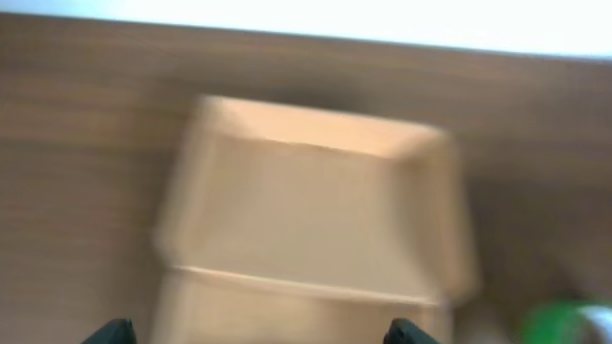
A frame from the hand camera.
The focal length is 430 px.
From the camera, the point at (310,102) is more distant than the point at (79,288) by 82 mm.
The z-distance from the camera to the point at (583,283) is 437 mm.
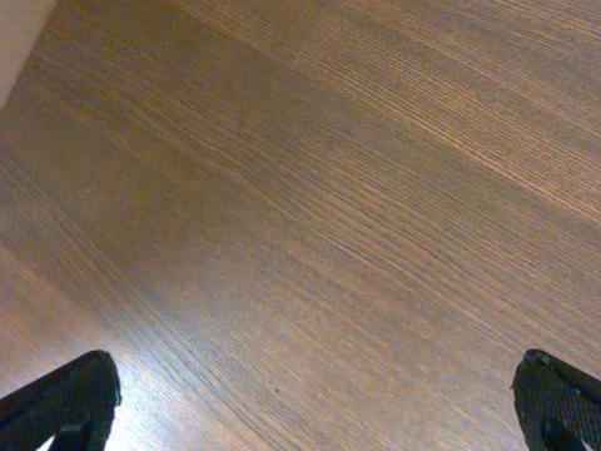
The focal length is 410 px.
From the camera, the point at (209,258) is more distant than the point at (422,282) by 49 mm.
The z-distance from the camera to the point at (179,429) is 343 mm.
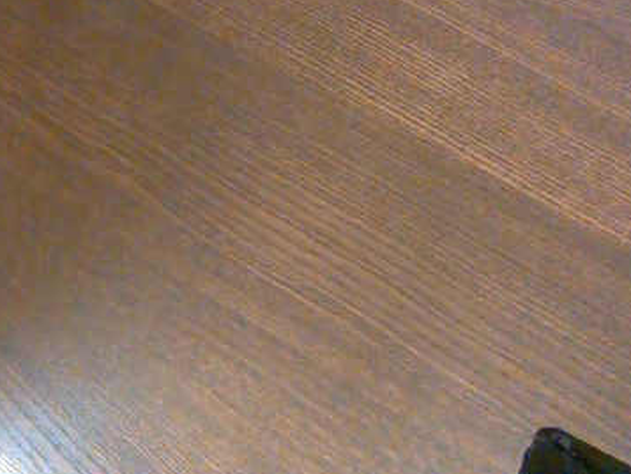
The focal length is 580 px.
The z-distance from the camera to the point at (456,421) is 298 mm.
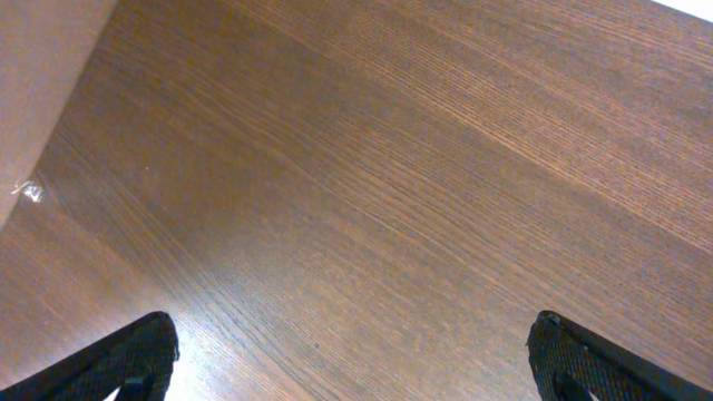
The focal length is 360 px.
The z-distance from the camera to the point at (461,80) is 305 mm.
